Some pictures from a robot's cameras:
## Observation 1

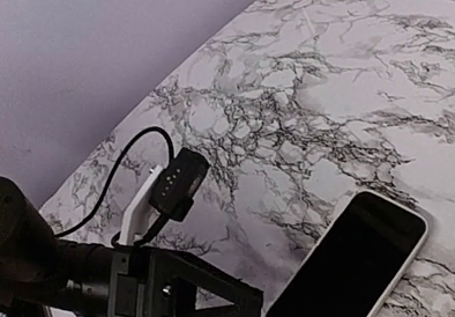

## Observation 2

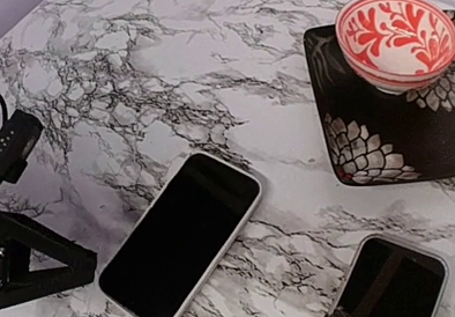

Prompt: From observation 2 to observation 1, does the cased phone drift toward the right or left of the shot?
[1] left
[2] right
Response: [2]

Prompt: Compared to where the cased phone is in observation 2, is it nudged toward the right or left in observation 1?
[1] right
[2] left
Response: [1]

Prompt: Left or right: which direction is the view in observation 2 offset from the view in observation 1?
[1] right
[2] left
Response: [1]

